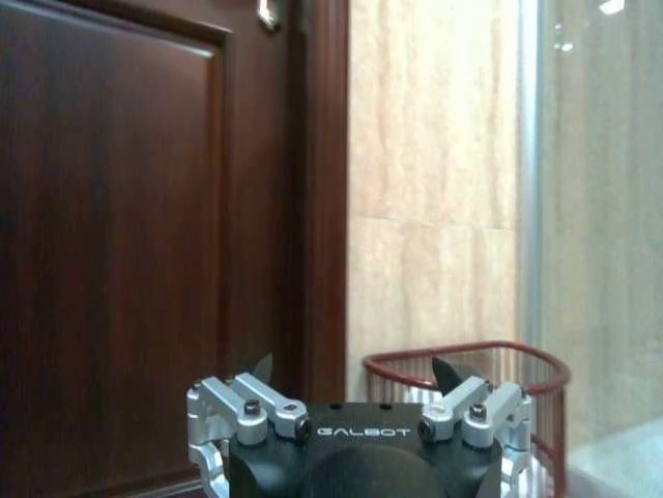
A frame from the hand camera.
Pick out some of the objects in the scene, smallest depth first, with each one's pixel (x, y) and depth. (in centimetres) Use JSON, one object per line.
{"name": "red wire basket", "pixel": [559, 454], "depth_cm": 57.2}
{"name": "brown wooden door", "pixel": [151, 156], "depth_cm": 59.7}
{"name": "glass shower panel", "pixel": [601, 145], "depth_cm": 101.8}

